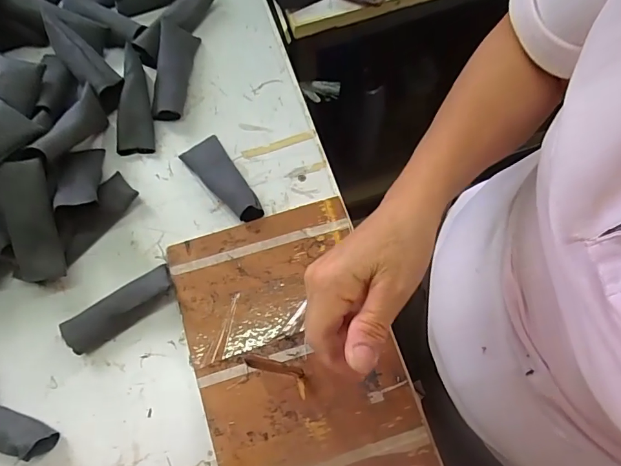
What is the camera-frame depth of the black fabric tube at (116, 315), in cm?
38.9
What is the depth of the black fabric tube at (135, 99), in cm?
43.6
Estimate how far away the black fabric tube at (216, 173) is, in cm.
41.6
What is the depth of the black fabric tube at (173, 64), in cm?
44.5
